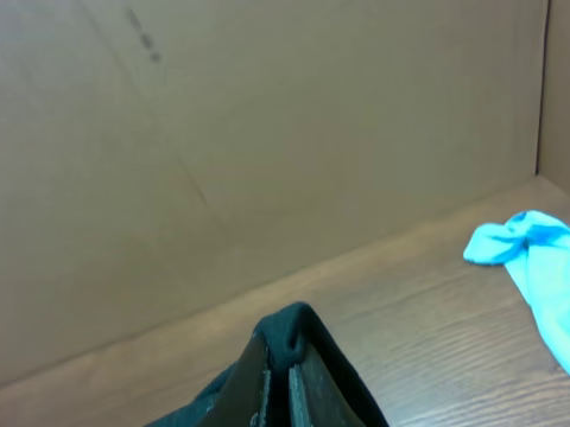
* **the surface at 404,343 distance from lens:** 26.4 inches
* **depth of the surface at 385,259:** 32.2 inches
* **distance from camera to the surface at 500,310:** 25.8 inches
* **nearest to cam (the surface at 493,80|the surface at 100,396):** The surface at 493,80
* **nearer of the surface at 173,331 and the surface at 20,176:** The surface at 20,176
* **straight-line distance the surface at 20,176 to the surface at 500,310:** 32.7 inches
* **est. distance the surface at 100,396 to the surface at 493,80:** 39.1 inches
